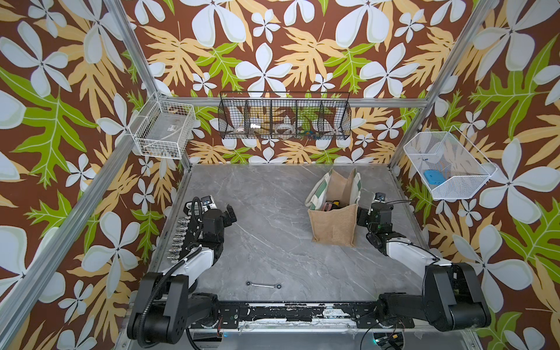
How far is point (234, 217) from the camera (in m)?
0.84
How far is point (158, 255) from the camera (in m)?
0.94
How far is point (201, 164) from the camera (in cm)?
126.3
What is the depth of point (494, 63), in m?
0.67
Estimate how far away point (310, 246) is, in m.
0.93
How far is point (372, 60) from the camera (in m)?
0.83
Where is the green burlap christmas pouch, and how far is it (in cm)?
(338, 227), 86.8 cm
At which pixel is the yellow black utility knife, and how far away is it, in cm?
(335, 204), 101.9 cm
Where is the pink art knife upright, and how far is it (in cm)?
(327, 206), 99.7 cm
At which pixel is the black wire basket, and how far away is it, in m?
(272, 115), 0.981 m
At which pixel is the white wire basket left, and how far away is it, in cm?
(163, 129), 86.6 cm
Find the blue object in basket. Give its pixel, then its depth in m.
(435, 177), 0.815 m
